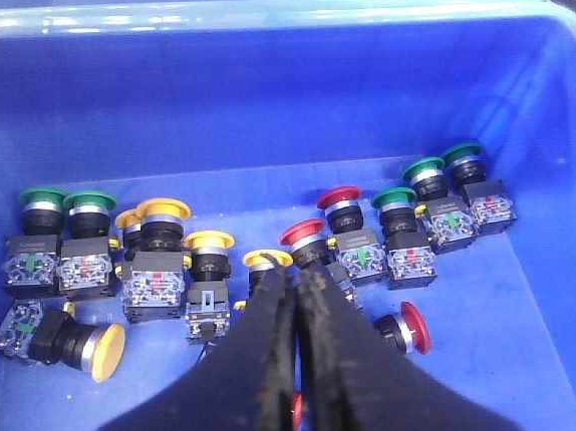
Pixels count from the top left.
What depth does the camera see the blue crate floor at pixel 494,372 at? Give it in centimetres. 36.8cm
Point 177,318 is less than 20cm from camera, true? no
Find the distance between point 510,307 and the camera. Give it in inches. 15.4in
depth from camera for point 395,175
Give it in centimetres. 44.3cm
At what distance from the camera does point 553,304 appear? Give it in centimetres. 37.6cm
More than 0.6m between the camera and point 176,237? no
